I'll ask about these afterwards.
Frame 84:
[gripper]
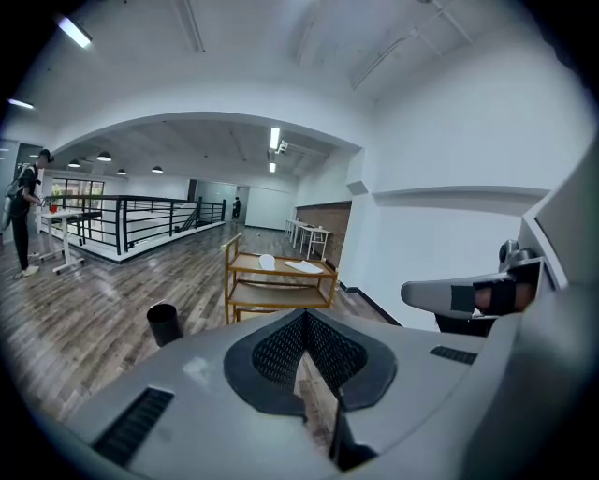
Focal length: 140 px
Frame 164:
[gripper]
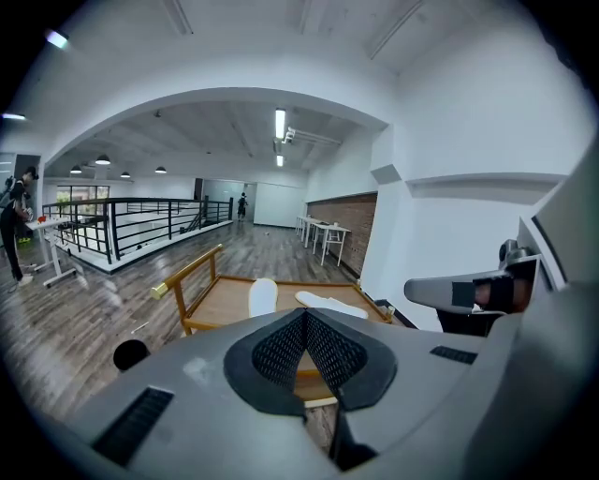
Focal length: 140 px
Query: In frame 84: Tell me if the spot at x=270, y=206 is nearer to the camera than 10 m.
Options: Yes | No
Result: Yes
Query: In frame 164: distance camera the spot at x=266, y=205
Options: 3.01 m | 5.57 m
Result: 5.57 m
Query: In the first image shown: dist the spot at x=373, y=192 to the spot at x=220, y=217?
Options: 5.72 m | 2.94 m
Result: 5.72 m
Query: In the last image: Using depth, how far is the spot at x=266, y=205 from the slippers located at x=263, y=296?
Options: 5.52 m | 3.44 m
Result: 5.52 m
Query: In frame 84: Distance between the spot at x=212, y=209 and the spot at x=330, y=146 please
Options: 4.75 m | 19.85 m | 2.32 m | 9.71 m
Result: 4.75 m
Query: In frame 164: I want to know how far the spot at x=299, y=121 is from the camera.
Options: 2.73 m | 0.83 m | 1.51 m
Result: 2.73 m
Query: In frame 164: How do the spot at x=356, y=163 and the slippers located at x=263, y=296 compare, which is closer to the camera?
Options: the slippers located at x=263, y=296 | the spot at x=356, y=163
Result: the slippers located at x=263, y=296
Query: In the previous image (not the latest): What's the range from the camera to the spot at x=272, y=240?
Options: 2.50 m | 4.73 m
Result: 4.73 m
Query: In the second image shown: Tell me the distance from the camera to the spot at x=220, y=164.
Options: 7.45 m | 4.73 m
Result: 4.73 m
